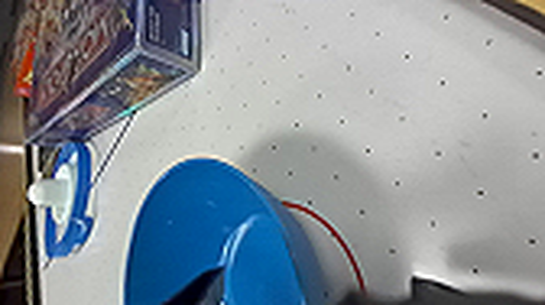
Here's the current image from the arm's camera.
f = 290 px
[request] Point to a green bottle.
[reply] no green bottle in view
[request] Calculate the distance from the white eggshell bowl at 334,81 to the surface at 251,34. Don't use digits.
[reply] not in frame
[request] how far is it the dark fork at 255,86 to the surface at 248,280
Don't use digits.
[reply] no dark fork in this image
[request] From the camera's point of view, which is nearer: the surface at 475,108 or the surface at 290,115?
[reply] the surface at 475,108
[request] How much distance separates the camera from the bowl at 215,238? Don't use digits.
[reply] twenty-two centimetres
